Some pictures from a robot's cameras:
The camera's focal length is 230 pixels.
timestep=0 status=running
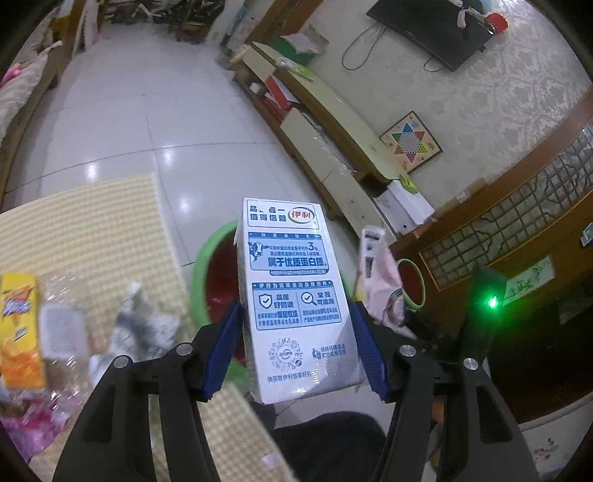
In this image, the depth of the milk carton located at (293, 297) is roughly 10.5 cm.
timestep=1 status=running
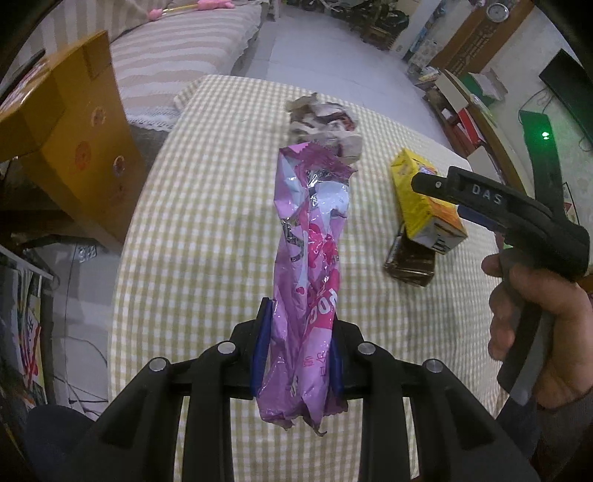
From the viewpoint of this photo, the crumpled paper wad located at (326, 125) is 20.0 cm away.
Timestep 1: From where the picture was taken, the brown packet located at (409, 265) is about 20.4 cm away.
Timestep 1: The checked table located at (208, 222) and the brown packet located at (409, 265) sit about 19.1 cm from each other.
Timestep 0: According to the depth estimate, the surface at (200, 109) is 111.4 cm from the camera.
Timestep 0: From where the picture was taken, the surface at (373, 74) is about 110.6 cm away.
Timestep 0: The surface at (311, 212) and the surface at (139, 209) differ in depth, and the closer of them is the surface at (311, 212).
